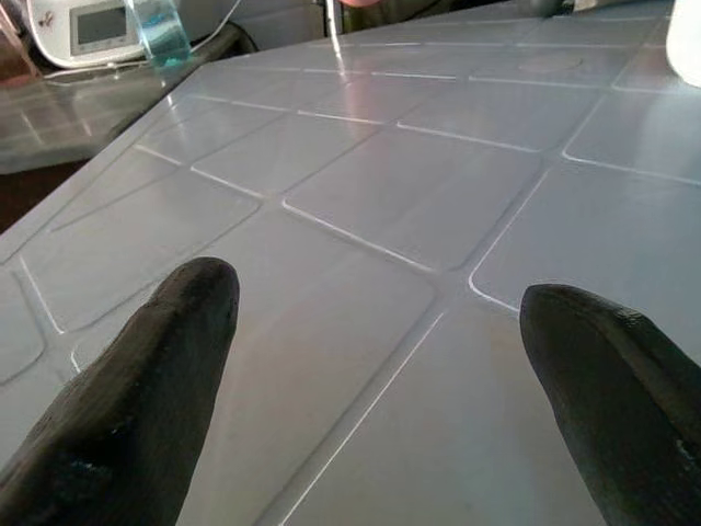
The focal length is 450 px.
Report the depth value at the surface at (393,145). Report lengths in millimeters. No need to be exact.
257 mm.
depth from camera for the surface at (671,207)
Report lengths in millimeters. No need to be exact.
It's 163 mm away.
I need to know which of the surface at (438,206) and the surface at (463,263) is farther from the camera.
Probably the surface at (438,206).
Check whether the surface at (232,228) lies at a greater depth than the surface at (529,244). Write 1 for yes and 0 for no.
1
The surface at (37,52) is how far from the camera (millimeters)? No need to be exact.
Roughly 889 mm.
